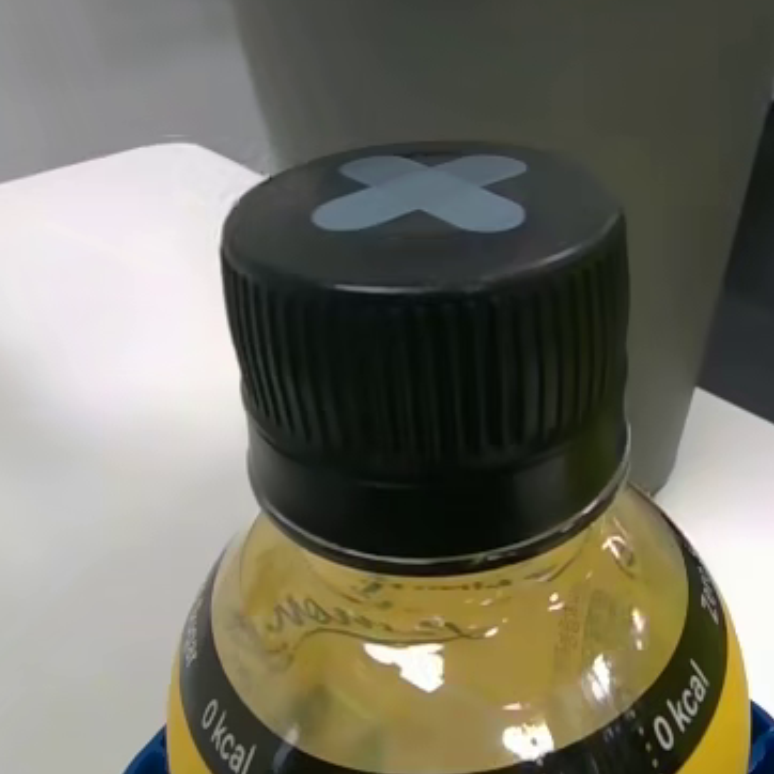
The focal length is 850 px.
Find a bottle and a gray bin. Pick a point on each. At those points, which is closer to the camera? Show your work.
Bottle: pixel (456, 740), depth ~ 7.9 cm
Gray bin: pixel (655, 28), depth ~ 21.9 cm
Comparison: 7.9 < 21.9
Closer: bottle
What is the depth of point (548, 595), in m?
0.09
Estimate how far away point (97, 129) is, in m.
1.54
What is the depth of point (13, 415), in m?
0.43
